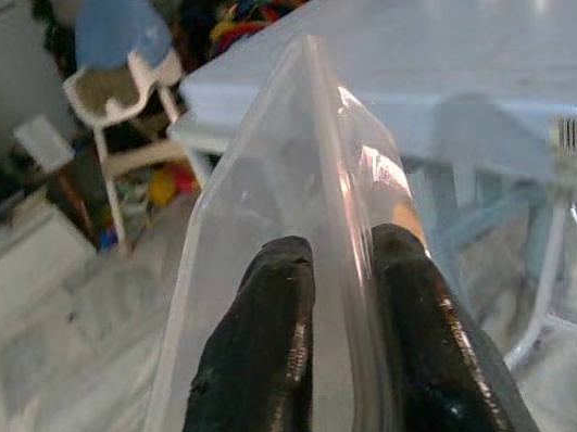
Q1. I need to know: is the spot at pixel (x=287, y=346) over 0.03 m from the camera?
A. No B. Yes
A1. B

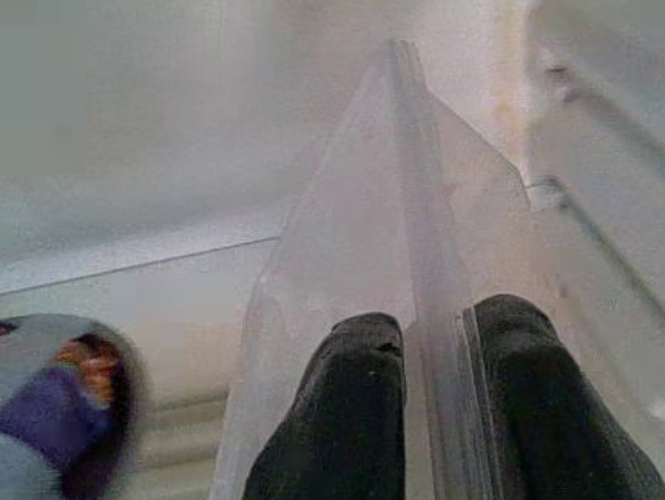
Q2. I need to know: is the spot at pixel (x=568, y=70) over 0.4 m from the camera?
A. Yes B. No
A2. B

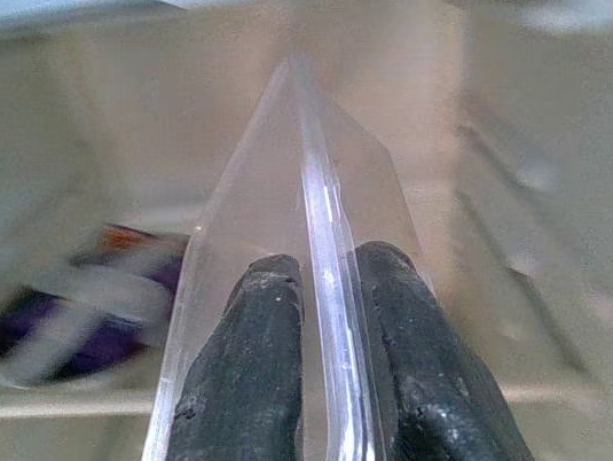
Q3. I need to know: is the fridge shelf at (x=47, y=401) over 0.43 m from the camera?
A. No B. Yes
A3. A

